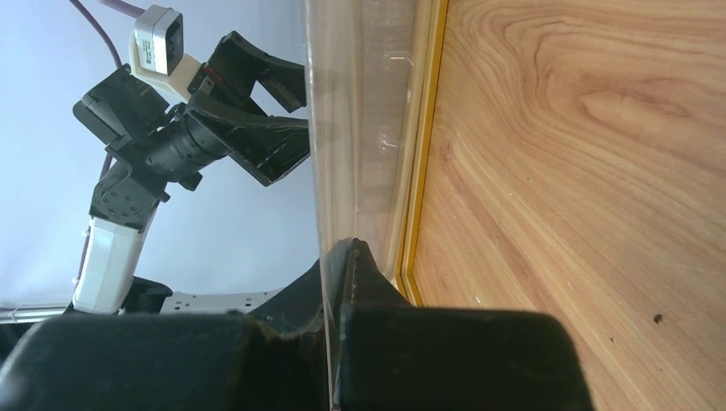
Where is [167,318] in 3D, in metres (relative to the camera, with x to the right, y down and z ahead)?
(-0.018, 0.011, 0.034)

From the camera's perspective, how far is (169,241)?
2.848 ft

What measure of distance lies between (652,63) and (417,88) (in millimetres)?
232

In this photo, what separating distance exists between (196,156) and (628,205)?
1.173ft

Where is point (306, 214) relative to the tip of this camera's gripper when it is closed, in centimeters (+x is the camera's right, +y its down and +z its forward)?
(-11.6, 0.8, 71.4)

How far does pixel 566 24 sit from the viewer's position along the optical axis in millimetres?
156

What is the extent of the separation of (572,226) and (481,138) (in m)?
0.103

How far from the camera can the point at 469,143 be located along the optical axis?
10.31 inches

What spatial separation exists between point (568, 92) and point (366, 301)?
0.437ft

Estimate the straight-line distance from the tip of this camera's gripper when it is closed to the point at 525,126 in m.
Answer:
0.116

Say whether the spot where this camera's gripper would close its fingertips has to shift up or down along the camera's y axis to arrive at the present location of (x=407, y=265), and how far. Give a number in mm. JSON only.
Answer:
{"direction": "down", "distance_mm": 53}

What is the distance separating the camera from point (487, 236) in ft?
0.767

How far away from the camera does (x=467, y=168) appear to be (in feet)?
0.868

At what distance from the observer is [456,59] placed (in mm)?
283

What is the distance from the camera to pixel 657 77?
114 millimetres

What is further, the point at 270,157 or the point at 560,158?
the point at 270,157

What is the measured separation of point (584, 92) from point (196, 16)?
0.690 meters

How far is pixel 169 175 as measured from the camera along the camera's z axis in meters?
0.392

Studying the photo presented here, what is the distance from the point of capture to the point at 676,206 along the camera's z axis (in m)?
0.108

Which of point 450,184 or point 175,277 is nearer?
point 450,184

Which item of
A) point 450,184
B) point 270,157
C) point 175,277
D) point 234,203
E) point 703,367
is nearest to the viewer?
point 703,367

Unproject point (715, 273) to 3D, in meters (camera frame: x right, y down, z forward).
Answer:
(0.096, 0.019, 0.098)

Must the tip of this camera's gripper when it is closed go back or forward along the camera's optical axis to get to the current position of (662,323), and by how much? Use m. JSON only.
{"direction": "back", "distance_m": 0.036}

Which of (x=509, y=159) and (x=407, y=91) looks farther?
(x=407, y=91)

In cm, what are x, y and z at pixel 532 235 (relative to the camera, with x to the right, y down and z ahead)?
(8.7, 1.6, 18.3)

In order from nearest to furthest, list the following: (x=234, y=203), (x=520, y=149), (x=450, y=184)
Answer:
(x=520, y=149), (x=450, y=184), (x=234, y=203)
